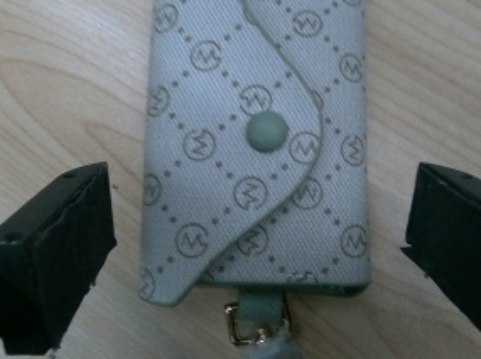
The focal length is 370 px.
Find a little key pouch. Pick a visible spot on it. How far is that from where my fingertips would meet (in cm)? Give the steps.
Where the fingertips would meet: at (257, 177), depth ≈ 11.2 cm
Little key pouch: at (257, 123), depth ≈ 9.3 cm
Ahead = object depth - fingertip depth = 9.3 - 11.2 = -1.9 cm
Right of the fingertips ≈ -0.2 cm
Down from the fingertips ≈ -1.5 cm
Total distance = sqrt(ahead^2 + right^2 + down^2) = sqrt((-1.9)^2 + (-0.2)^2 + (-1.5)^2) = 2.4 cm
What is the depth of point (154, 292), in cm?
9.2
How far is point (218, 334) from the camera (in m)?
0.112
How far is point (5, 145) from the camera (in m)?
0.120
